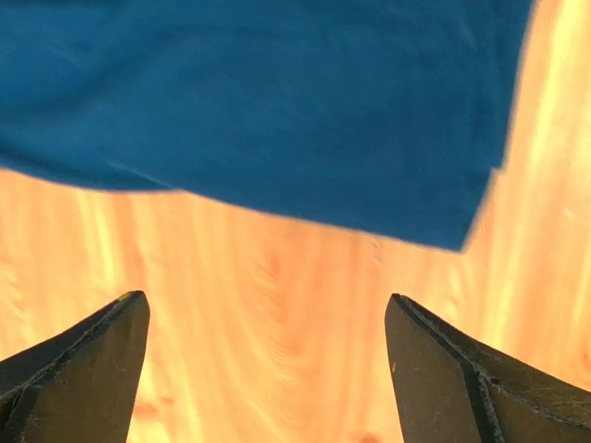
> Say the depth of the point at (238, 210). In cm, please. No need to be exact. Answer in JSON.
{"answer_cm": 27}
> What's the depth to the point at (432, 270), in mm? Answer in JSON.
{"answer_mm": 254}
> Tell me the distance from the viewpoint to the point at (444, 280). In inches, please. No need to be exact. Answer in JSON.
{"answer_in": 10}
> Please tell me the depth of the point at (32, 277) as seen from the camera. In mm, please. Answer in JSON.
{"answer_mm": 351}
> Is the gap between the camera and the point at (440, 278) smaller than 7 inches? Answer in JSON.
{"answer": false}
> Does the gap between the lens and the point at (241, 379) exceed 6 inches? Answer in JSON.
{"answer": true}
